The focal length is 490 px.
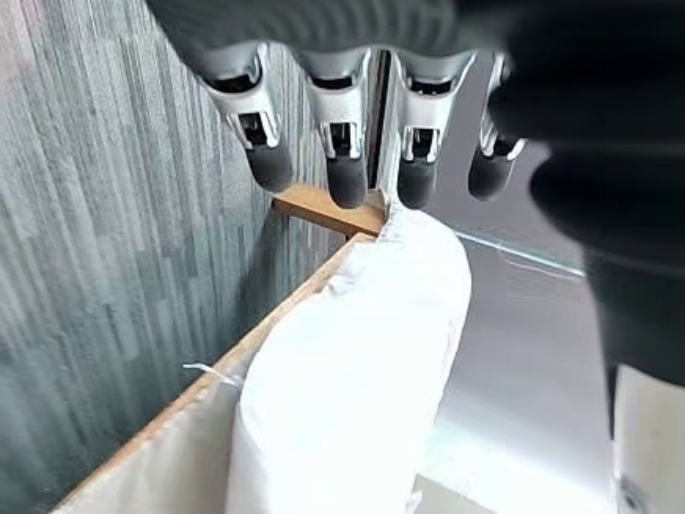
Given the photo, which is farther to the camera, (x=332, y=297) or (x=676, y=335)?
(x=332, y=297)

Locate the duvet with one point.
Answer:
[329, 450]

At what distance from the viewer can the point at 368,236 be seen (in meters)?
1.153

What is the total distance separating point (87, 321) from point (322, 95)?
863 mm

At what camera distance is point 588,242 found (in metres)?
0.072

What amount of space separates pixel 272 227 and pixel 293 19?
3.908ft

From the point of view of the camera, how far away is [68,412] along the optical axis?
0.921m

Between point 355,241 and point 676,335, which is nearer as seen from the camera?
point 676,335

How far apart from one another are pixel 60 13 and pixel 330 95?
0.689 m

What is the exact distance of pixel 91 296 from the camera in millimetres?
883

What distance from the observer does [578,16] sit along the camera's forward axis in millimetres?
56

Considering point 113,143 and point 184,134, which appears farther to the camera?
point 184,134

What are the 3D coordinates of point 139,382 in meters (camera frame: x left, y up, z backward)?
(0.405, -0.258, -1.048)

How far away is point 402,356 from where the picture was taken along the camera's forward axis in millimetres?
817

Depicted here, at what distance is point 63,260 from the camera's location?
81.9cm

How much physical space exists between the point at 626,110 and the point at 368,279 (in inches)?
35.47

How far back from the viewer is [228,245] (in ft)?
3.742

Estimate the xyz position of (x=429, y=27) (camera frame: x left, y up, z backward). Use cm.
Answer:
(-1.3, 3.4, -7.6)
